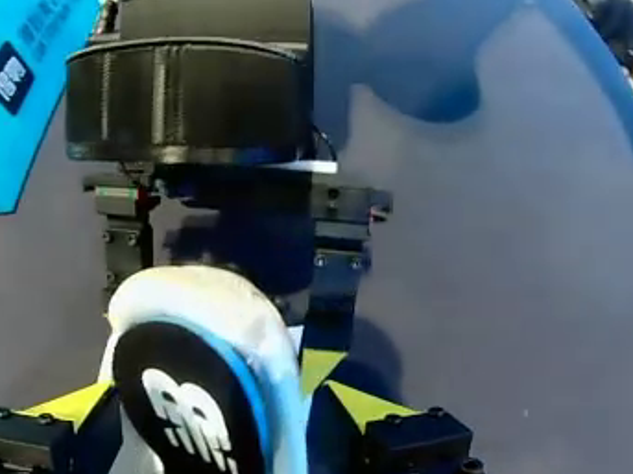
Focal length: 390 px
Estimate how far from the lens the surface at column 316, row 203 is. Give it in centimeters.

14.3

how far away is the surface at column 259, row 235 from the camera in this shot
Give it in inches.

9.9

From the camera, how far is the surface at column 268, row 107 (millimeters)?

83

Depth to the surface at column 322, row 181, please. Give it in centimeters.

14.1

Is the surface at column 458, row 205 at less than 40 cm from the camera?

Yes.

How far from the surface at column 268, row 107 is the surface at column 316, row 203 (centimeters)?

6.3

